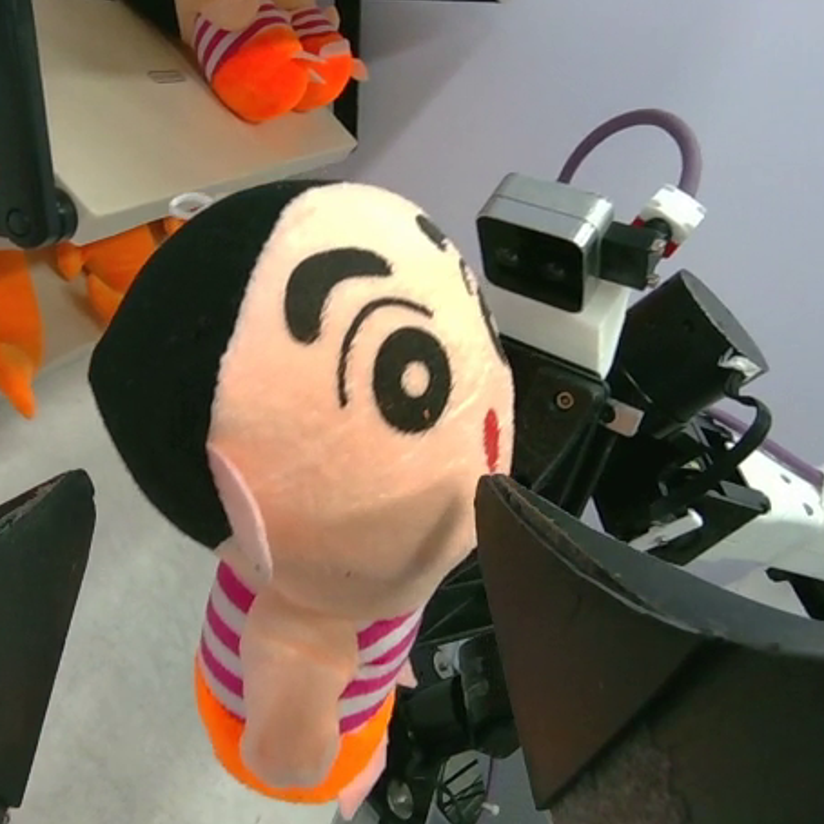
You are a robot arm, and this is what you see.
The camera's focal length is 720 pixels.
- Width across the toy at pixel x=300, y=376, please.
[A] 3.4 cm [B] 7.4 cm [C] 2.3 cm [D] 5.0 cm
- B
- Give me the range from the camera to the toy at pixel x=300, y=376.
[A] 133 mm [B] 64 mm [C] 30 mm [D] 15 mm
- A
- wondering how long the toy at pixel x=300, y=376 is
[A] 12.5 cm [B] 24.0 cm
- A
